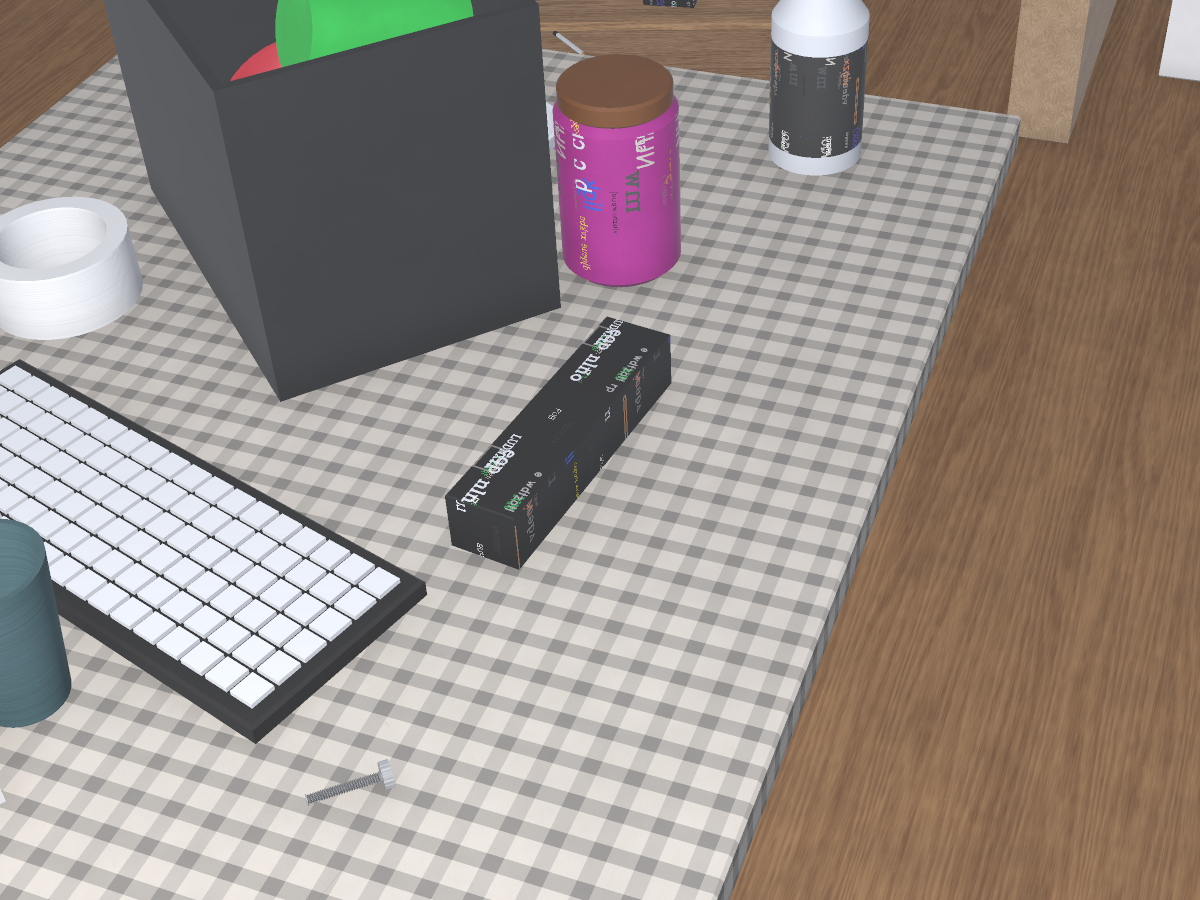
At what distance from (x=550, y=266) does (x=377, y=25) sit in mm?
198

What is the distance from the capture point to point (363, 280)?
104.6cm

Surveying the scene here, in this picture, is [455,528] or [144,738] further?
[455,528]

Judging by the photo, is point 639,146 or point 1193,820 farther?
point 1193,820

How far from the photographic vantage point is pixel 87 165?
130.8 centimetres

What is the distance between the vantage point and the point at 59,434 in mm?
1027

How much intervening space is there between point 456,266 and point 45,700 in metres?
0.376

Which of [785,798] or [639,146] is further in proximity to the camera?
[785,798]

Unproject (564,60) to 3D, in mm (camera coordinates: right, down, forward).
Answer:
(-30, -326, 1405)

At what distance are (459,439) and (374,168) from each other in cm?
17.2

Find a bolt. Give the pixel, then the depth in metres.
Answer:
(361, 782), 0.822 metres

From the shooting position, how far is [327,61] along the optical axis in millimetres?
949

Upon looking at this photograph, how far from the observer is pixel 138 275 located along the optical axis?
1.166 metres

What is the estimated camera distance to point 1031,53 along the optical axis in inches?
107.68

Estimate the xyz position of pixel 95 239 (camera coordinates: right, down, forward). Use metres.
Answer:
(-0.356, -0.148, 1.182)

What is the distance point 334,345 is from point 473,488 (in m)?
0.183

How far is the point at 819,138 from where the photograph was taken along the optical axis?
1.228 metres

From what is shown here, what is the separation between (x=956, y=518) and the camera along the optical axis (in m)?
2.133
